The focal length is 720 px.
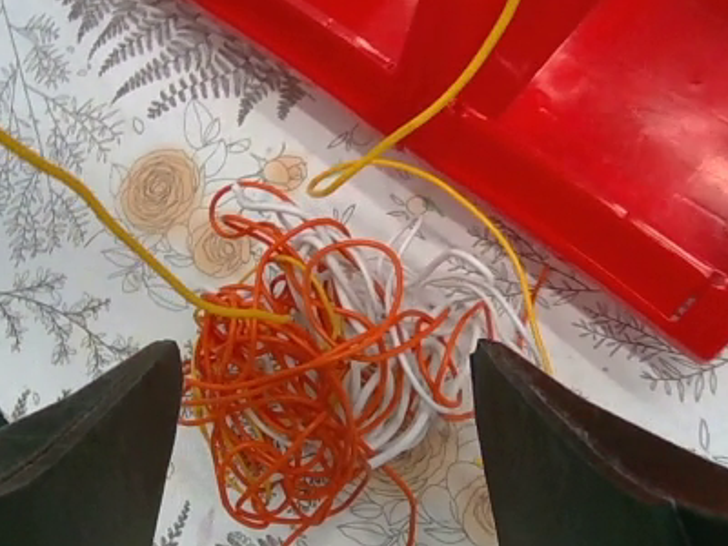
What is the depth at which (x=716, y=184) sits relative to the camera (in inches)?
9.93

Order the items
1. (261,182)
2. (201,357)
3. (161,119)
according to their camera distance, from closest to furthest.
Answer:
(201,357) < (261,182) < (161,119)

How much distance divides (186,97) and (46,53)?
0.283 feet

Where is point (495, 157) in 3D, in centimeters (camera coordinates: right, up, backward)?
(4.2, 3.7, -23.0)

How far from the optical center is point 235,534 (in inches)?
10.15

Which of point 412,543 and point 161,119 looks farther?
point 161,119

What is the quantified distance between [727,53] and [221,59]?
0.669 feet

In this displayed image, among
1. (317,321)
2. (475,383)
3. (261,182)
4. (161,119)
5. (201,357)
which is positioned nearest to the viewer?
(475,383)

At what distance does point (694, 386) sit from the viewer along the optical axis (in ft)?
0.779

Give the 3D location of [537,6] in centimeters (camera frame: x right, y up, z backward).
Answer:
(5.8, 8.9, -24.0)

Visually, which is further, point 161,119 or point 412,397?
point 161,119

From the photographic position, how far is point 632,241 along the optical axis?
0.699 ft

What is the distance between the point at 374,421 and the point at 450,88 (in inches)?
4.35

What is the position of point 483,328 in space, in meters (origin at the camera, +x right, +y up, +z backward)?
(0.041, -0.019, -0.253)

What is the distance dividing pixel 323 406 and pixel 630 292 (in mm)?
103

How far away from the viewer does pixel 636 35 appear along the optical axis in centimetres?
27.3

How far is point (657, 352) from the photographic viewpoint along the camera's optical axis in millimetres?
243

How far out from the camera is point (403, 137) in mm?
241

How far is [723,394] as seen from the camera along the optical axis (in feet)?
0.771

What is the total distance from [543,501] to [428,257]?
0.563 ft

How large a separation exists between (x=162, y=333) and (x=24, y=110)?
0.141 m

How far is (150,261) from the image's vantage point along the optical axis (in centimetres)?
29.4

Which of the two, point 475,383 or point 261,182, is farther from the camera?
point 261,182
